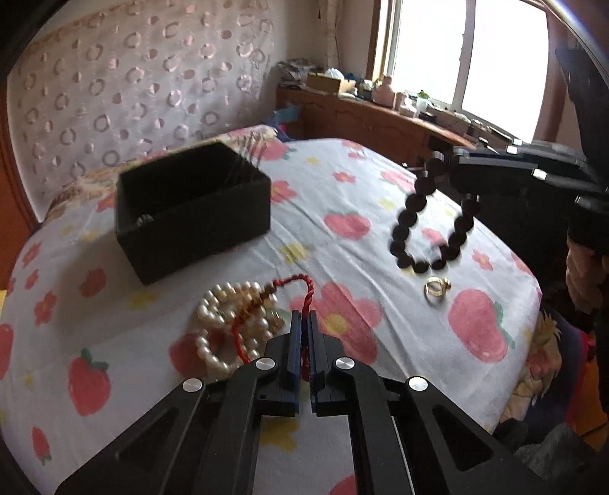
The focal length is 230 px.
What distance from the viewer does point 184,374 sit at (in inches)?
4.75

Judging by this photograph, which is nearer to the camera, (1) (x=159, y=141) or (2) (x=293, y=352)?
(2) (x=293, y=352)

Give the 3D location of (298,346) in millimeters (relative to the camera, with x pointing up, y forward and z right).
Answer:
(-35, 89, -2)

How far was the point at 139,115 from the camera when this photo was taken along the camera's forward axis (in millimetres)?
1238

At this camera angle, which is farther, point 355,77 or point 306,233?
point 355,77

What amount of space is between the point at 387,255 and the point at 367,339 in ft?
0.298

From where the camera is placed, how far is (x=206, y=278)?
17.4 centimetres

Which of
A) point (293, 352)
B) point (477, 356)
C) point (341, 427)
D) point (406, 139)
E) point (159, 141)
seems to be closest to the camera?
point (293, 352)

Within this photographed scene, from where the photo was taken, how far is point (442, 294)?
181 mm

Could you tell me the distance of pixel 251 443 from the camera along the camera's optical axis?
0.160 feet

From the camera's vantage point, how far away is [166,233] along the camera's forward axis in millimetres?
147

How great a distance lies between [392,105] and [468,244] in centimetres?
158.4

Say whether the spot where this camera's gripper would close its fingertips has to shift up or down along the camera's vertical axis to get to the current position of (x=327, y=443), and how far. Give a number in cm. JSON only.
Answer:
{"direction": "down", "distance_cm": 6.9}

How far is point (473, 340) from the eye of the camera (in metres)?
0.150

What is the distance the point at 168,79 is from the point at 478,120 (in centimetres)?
230.6

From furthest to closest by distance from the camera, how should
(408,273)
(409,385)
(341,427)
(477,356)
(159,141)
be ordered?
(159,141) → (408,273) → (477,356) → (341,427) → (409,385)

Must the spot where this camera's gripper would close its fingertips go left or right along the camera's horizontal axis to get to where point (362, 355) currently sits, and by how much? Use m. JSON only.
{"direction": "right", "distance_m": 0.039}

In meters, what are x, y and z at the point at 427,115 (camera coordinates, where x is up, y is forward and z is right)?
(0.952, 1.176, 0.815)

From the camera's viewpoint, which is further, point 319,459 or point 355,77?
point 355,77

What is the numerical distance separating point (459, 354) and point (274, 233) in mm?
193

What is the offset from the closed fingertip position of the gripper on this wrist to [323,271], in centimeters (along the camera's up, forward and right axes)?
(2.5, 6.0, 1.6)

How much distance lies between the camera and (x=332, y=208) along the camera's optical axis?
258 millimetres

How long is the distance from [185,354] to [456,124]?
5.691ft

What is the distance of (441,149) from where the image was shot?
1010mm

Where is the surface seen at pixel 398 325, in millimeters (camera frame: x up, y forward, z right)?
(-49, 160, 70)

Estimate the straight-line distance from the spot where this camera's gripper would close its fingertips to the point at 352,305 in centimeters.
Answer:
5.4

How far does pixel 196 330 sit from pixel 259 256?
0.082m
